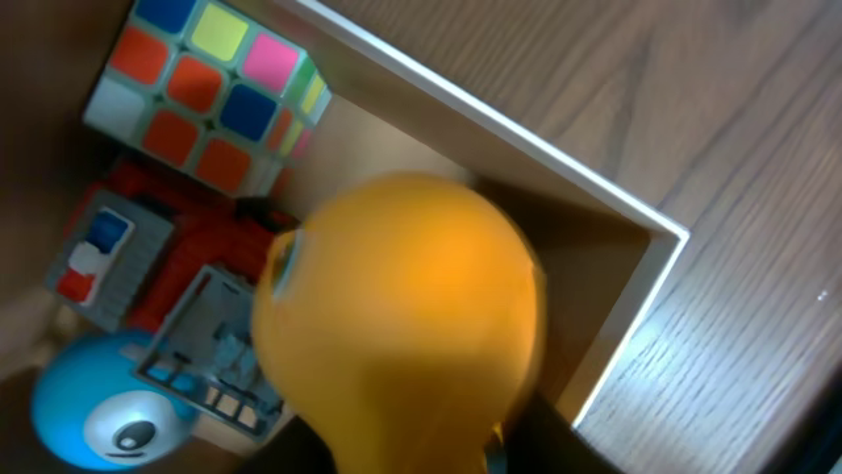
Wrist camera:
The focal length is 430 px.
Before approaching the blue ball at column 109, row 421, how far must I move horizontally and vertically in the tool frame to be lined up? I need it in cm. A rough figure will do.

11 centimetres to the left; 5 centimetres down

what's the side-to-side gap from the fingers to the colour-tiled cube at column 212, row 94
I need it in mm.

69 millimetres to the left

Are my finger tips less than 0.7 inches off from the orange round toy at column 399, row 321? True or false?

false

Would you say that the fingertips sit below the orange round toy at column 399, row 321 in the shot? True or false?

true

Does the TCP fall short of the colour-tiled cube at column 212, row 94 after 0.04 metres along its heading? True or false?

true

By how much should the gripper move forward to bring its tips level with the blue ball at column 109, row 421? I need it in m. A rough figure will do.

0.03 metres

